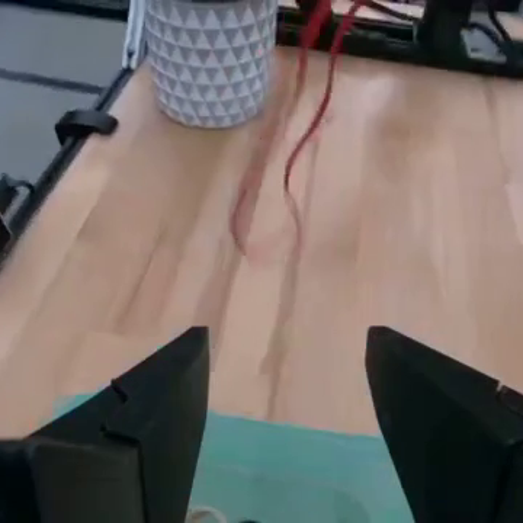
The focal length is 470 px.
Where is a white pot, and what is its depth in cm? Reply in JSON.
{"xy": [211, 38], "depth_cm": 41.7}
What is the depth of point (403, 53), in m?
0.593
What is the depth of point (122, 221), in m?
0.404
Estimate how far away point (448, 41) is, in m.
0.576
